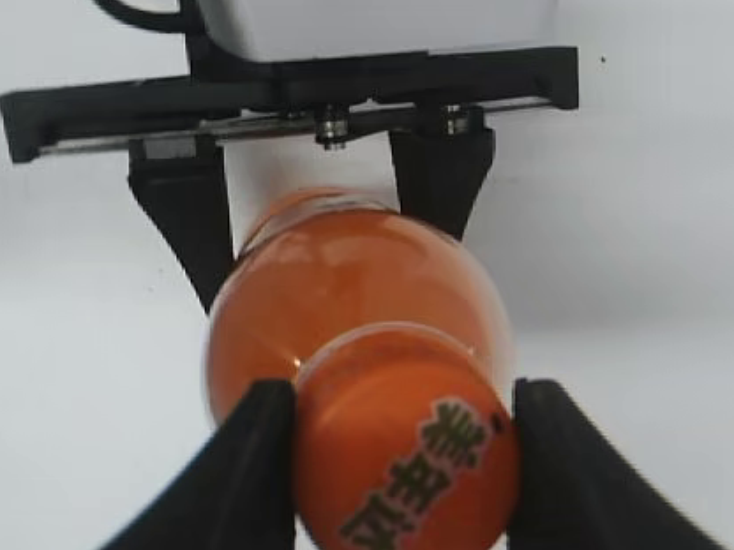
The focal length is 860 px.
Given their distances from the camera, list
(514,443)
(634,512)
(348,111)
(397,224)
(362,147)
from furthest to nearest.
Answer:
1. (362,147)
2. (348,111)
3. (397,224)
4. (514,443)
5. (634,512)

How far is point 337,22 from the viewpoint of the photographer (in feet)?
0.52

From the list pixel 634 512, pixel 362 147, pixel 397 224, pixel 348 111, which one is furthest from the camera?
pixel 362 147

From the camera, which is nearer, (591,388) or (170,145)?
(170,145)

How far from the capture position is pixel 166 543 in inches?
3.20

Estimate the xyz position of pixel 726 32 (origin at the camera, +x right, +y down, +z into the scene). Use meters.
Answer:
(0.146, -0.099, 0.346)

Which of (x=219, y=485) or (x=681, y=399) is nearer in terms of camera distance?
(x=219, y=485)

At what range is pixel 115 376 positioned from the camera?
0.34 metres

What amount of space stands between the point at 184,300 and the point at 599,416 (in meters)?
0.17

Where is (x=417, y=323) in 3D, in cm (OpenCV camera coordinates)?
(0.8, 0.8, 13.6)

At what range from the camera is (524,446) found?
4.08 inches

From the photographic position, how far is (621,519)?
0.269 feet

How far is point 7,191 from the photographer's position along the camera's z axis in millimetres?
329

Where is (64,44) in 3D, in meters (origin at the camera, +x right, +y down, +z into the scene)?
(-0.111, -0.085, 0.326)

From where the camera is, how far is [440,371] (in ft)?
0.34

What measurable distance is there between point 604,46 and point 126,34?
0.609ft

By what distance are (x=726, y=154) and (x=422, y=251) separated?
246mm

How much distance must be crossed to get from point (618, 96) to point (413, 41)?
20.8 centimetres

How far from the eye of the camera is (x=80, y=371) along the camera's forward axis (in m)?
0.34

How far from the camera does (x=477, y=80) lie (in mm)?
243

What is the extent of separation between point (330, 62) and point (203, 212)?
0.190 feet

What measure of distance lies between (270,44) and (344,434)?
3.37 inches
